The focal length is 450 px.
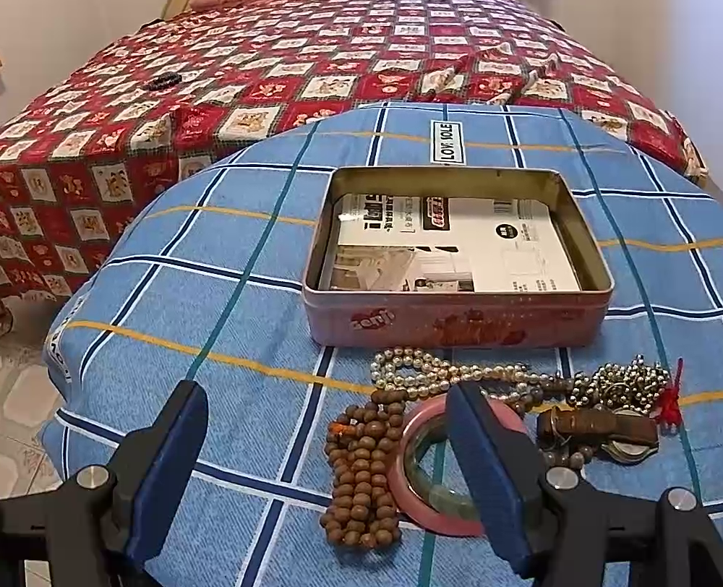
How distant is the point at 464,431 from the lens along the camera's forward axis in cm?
10.5

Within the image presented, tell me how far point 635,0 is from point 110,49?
250.5 cm

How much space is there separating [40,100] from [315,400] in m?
1.254

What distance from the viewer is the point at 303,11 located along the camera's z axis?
4.350 feet

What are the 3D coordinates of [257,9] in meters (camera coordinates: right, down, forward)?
(-0.405, -1.160, 1.514)

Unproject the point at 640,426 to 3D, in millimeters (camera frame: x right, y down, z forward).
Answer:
(162, 78, 212)

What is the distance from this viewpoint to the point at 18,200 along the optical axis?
702mm

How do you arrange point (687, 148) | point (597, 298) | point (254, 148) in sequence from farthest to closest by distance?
point (687, 148)
point (254, 148)
point (597, 298)

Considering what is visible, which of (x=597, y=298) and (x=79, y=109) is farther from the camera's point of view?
(x=79, y=109)

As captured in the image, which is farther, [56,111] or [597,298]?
[56,111]

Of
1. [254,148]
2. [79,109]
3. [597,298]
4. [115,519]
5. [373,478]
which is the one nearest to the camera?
[115,519]

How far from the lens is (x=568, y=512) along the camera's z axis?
6.7cm

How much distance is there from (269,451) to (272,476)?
0.054ft

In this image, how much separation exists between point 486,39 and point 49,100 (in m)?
1.161

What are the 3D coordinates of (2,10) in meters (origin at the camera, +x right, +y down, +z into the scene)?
(-1.726, -1.376, 1.289)

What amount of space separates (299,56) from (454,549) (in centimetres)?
89.0

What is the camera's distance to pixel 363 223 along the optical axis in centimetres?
37.7

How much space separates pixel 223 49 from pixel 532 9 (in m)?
1.865

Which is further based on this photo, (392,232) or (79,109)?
(79,109)

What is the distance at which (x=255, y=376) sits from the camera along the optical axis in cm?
26.8

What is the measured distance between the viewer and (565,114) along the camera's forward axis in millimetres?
500

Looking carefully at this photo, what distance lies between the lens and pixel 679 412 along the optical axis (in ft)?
0.724

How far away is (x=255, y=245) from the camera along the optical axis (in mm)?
361
